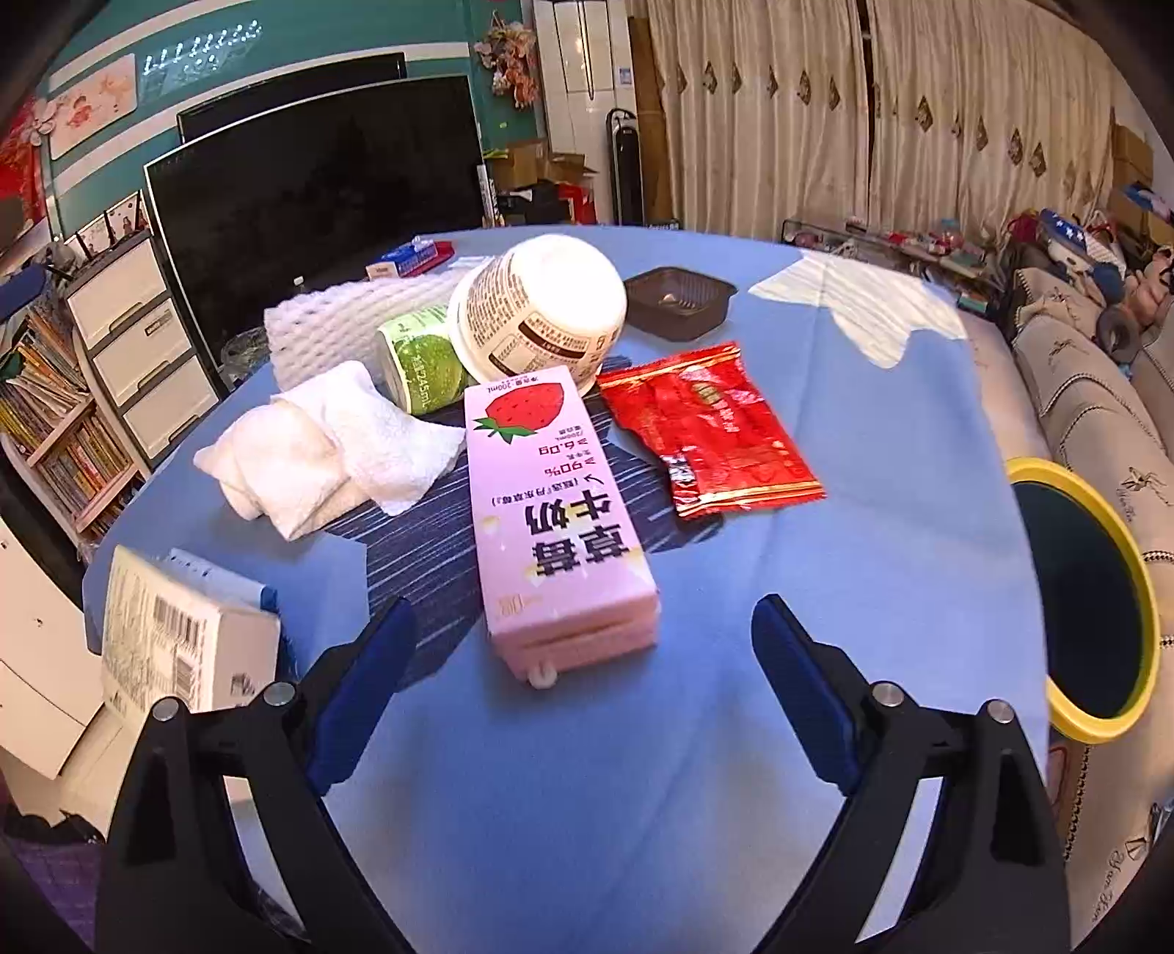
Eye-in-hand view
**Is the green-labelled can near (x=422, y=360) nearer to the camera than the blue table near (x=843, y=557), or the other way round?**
blue table

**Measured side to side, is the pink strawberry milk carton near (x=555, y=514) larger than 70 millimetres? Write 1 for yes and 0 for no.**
0

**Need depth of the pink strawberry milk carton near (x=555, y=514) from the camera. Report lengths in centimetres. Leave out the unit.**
13.9

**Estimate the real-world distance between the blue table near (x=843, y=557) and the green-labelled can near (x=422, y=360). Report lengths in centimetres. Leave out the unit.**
21.3

